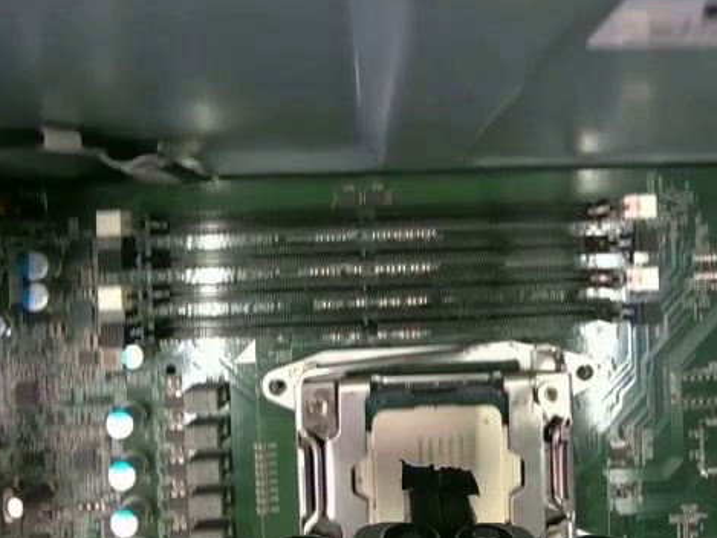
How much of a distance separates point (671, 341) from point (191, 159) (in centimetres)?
15.7

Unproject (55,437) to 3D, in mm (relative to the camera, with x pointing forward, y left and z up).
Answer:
(189, 92, -51)

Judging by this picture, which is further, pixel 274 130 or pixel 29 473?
pixel 29 473

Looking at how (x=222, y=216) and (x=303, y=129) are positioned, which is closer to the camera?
(x=303, y=129)

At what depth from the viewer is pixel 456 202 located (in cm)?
18.5

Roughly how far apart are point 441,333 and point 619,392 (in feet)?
0.197

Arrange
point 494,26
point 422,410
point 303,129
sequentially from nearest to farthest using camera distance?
point 494,26 < point 303,129 < point 422,410

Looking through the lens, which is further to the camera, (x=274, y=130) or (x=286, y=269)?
(x=286, y=269)

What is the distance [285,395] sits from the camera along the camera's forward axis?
0.613 ft

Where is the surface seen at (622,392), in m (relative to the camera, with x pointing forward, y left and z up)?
(0.186, -0.084, -0.039)

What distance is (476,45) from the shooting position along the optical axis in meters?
0.087

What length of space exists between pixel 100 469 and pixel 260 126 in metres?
0.121

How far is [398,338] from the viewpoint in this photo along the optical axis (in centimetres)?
18.6

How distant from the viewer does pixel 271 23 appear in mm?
83

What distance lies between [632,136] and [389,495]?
0.397ft

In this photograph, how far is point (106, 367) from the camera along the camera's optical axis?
0.613 feet

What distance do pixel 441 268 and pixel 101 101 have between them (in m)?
0.104

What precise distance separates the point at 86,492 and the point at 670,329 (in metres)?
0.188

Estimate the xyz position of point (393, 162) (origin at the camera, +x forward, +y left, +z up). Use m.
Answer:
(0.172, -0.010, 0.030)

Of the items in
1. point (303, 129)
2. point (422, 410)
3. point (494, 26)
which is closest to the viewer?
point (494, 26)

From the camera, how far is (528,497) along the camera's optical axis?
180 millimetres

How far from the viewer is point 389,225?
0.185m

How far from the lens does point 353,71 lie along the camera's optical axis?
0.100 meters
